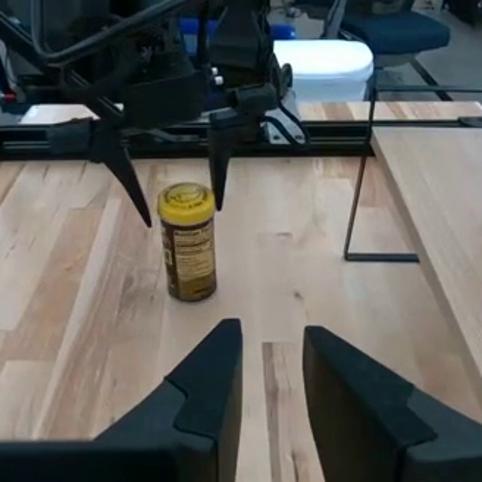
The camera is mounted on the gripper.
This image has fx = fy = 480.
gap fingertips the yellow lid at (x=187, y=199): 0.299 m.
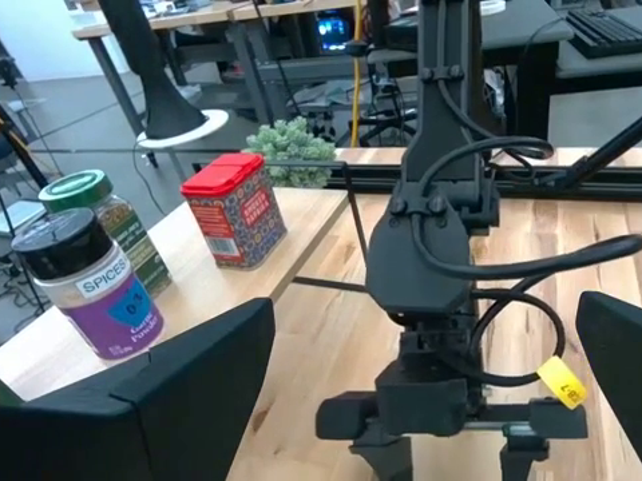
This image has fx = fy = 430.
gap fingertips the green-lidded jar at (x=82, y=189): 0.304 m.
